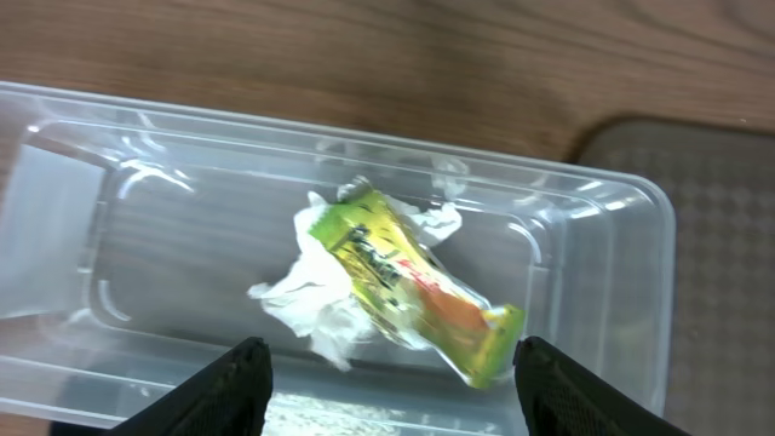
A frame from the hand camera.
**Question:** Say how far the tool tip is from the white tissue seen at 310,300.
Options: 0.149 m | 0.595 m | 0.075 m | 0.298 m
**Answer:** 0.149 m

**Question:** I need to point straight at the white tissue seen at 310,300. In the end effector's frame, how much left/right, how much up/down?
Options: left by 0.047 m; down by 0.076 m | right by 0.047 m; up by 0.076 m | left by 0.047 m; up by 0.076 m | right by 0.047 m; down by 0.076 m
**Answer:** left by 0.047 m; down by 0.076 m

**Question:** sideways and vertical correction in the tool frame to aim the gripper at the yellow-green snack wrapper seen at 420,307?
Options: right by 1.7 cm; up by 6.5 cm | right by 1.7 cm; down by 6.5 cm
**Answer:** right by 1.7 cm; down by 6.5 cm

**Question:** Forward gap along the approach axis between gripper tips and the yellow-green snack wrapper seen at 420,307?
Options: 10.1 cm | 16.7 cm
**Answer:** 10.1 cm

